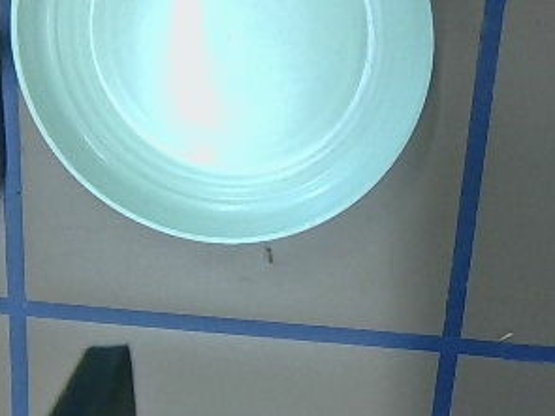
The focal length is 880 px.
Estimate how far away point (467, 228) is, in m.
0.461
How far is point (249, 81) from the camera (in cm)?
43.4
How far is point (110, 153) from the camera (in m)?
0.438
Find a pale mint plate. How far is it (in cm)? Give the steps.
Pixel: (224, 42)
Endpoints: (12, 32), (431, 32)
Apparent span = 431 - 12 = 419 px
Real span ≈ 19.7 cm
Depth = focal length · real span / apparent span = 880 · 19.7 / 419 = 41.4 cm
